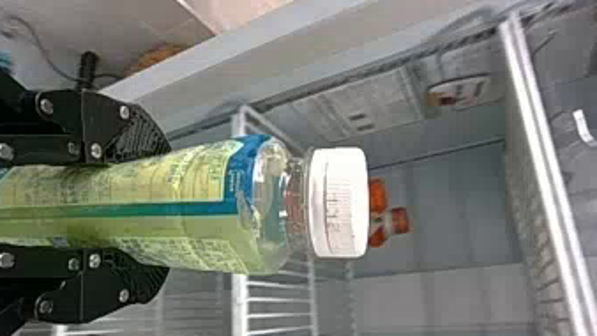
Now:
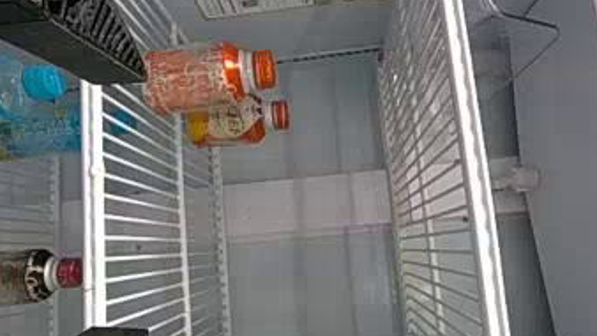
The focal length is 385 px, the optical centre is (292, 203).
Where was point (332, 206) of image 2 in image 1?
[465, 301]
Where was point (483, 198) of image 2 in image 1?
out of view
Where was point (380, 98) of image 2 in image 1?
[511, 187]
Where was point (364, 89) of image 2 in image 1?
[492, 178]
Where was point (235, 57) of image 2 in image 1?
hidden
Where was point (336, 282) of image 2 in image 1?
out of view
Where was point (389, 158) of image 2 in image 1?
[526, 250]
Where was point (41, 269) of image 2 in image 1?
out of view
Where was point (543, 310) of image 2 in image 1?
out of view
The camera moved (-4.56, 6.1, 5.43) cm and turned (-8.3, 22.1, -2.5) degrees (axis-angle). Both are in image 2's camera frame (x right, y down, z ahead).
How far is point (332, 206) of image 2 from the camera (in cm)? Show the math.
Same point in image 1: (465, 301)
Lens distortion: small
Corrected for the turn = (465, 301) rotated by (8.3, -22.1, 2.5) degrees = (301, 241)
Shift in y = 241 - 206 = 35 px
Pixels from centre = 241 - 203 = 38 px
Depth = (focal length · move down - pixels from centre · move ahead) / shift = (385 · 6.1 - 38 · 5.43) / 35 = (2348.5 - 206.34) / 35 = 2142.16 / 35 = 61.2 cm
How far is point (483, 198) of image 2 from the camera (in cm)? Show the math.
Same point in image 1: out of view, so can't triangulate
Estimated depth ≈ 25.7 cm
